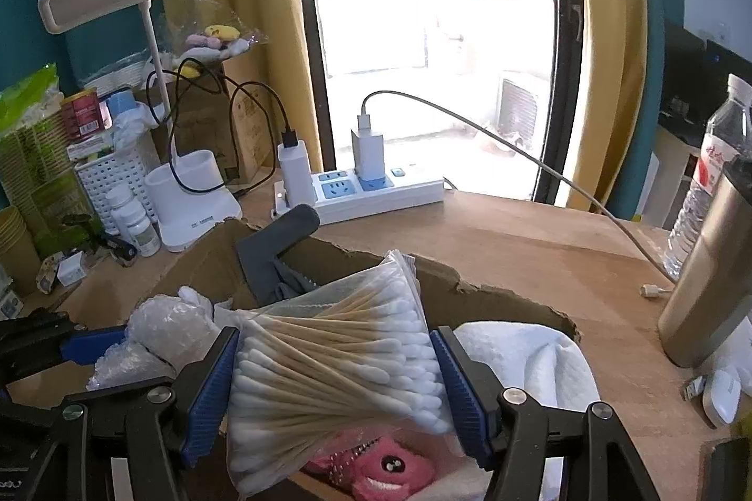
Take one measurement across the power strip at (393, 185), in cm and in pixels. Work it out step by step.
Actual span ≈ 13.9 cm
Endpoints: (317, 199), (441, 177)
Span in the image = √((441 − 317)² + (199 − 177)²) = 126 px
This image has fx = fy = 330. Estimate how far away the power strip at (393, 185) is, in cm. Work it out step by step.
Distance from the camera = focal length × actual span / span in the image = 330 × 13.9 / 126 = 36.4 cm
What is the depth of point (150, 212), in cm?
35.7
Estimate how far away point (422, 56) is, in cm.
148.1
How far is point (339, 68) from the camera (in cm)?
173.9
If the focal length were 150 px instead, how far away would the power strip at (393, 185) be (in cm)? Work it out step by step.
Distance from the camera = focal length × actual span / span in the image = 150 × 13.9 / 126 = 16.5 cm
